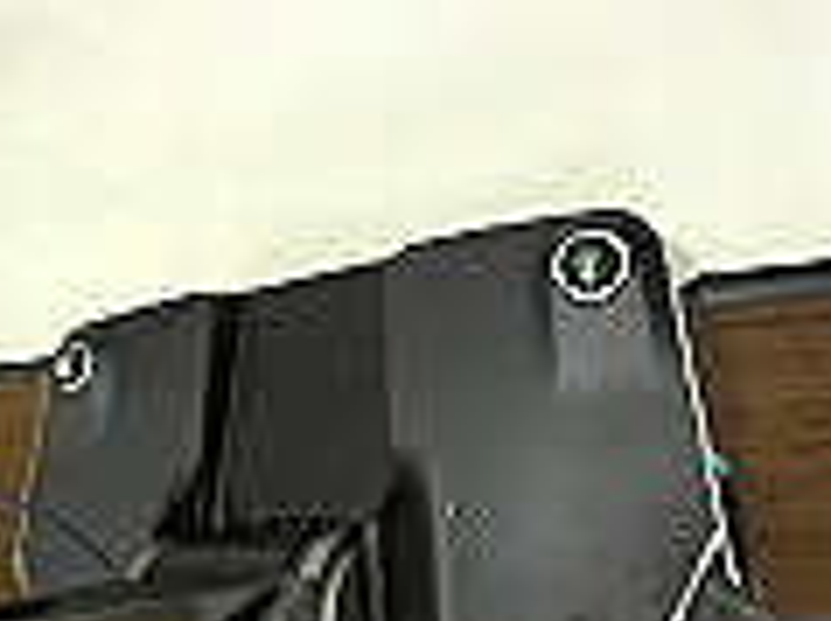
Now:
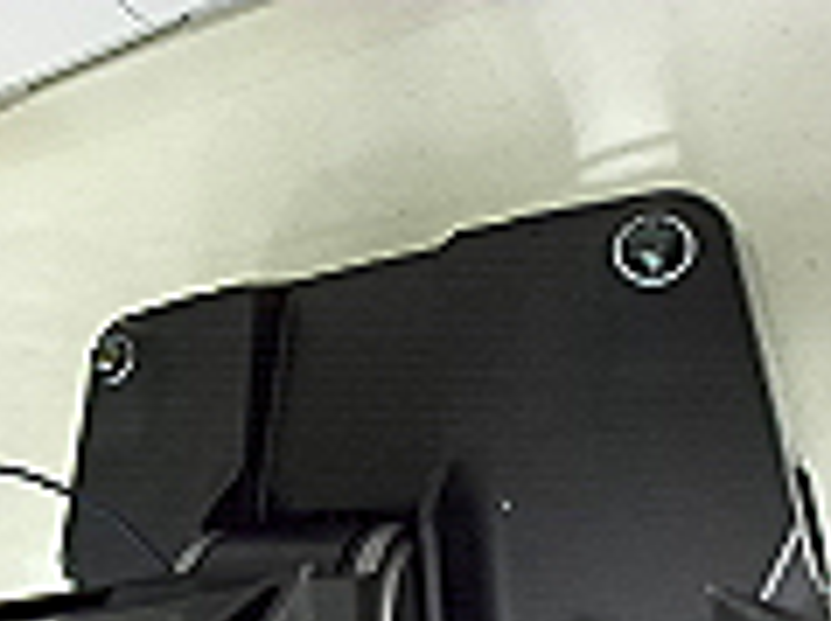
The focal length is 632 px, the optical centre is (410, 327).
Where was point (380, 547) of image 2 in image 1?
[324, 554]
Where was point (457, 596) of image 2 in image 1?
[399, 600]
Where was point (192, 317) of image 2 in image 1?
[152, 324]
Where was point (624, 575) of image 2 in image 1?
[558, 579]
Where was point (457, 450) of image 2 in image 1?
[402, 458]
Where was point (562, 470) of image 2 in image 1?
[501, 478]
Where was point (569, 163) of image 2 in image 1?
[526, 174]
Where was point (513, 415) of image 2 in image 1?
[456, 424]
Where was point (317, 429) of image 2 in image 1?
[272, 436]
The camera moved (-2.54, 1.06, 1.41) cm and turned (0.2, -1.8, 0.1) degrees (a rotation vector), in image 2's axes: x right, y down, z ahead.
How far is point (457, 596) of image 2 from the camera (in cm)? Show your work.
Same point in image 1: (399, 600)
Lens distortion: small
Corrected for the turn = (399, 600) rotated by (-0.2, 1.8, -0.1) degrees = (419, 603)
Parallax in x = 419 - 457 = -38 px
Pixels from centre = 419 - 410 = 9 px
Depth = (focal length * move right - pixels from centre * move ahead) / parallax = (632 * (-2.54) - 9 * 1.41) / (-38) = (-1605.28 - 12.69) / (-38) = -1617.97 / (-38) = 42.6 cm
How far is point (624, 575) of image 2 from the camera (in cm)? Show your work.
Same point in image 1: (558, 579)
Lens distortion: small
Corrected for the turn = (558, 579) rotated by (-0.2, 1.8, -0.1) degrees = (580, 583)
Parallax in x = 580 - 624 = -44 px
Pixels from centre = 580 - 410 = 170 px
Depth = (focal length * move right - pixels from centre * move ahead) / parallax = (632 * (-2.54) - 170 * 1.41) / (-44) = (-1605.28 - 239.7) / (-44) = -1844.98 / (-44) = 41.9 cm
